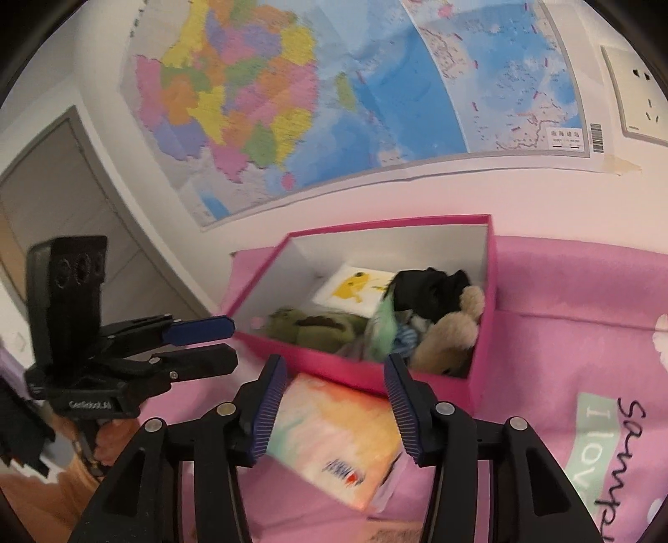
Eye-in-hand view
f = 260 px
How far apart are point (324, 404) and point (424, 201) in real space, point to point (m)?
~0.244m
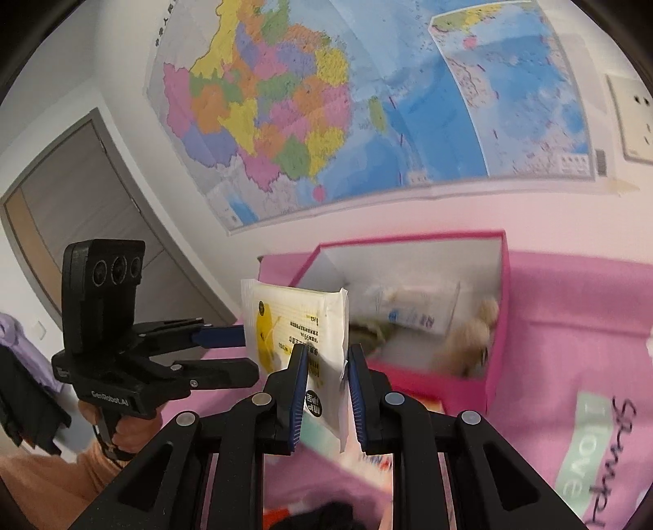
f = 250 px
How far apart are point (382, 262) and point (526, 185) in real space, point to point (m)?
~0.228m
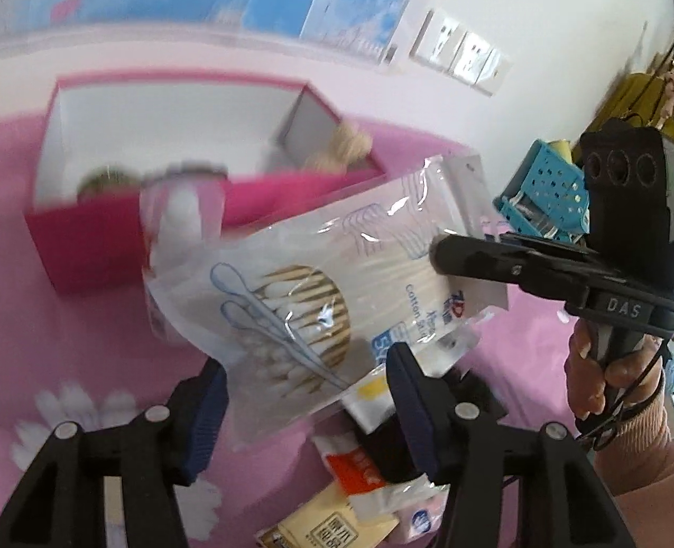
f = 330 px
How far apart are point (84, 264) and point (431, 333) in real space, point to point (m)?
~0.220m
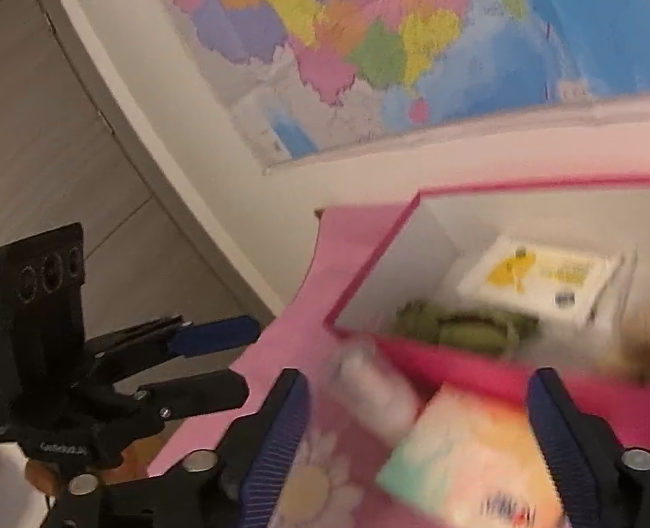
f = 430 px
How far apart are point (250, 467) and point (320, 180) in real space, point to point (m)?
~0.669m
